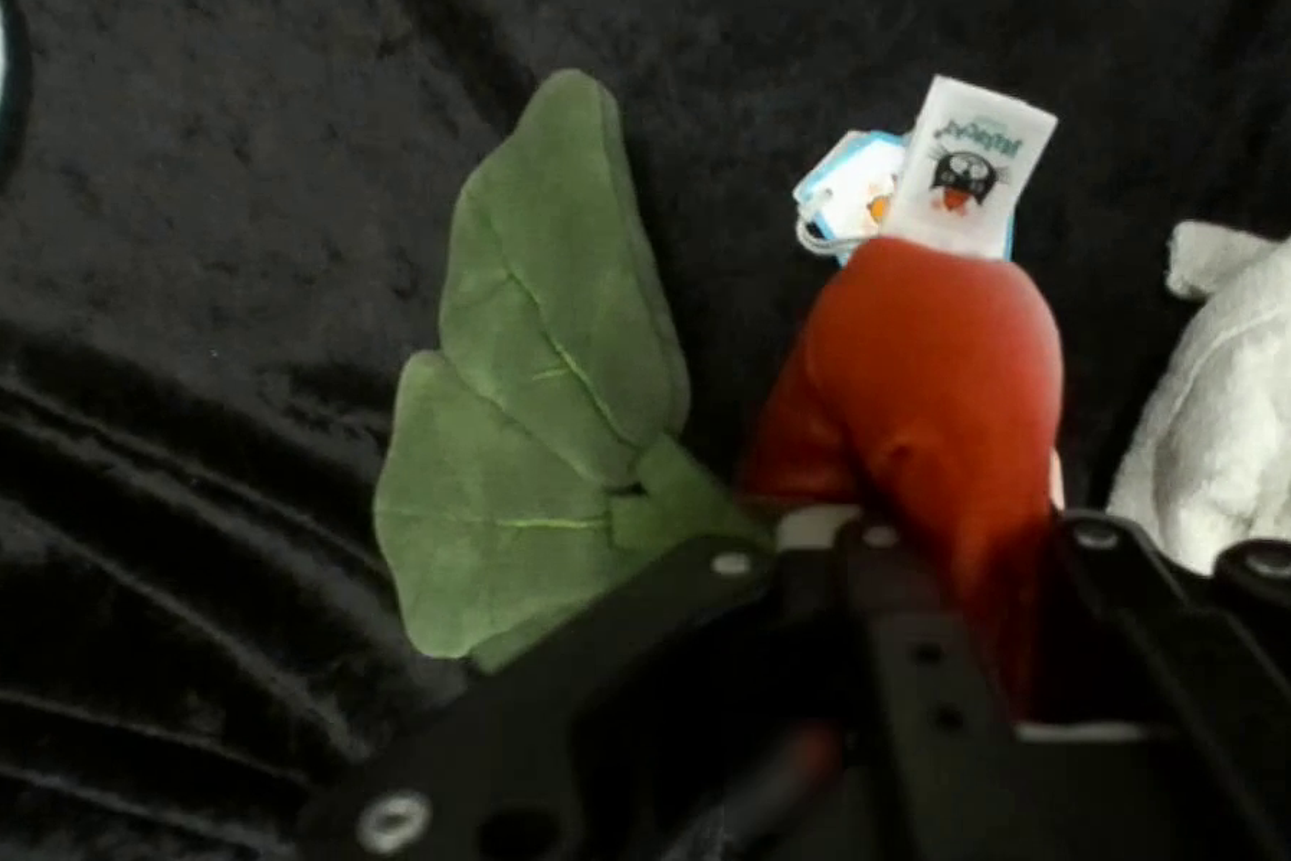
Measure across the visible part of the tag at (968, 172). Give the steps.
True size ≈ 2.8 cm
Endpoints: (905, 152), (1020, 190)
Size in the image = sqrt((1020 - 905)^2 + (190 - 152)^2) = 121 px
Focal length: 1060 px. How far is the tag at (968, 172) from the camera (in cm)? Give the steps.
Distance = focal length * true size / size in the image = 1060 * 2.8 / 121 = 24.5 cm
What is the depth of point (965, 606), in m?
0.130
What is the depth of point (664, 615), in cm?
11.0
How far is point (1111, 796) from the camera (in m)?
0.088
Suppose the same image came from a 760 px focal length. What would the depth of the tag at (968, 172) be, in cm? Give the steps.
Distance = focal length * true size / size in the image = 760 * 2.8 / 121 = 17.6 cm
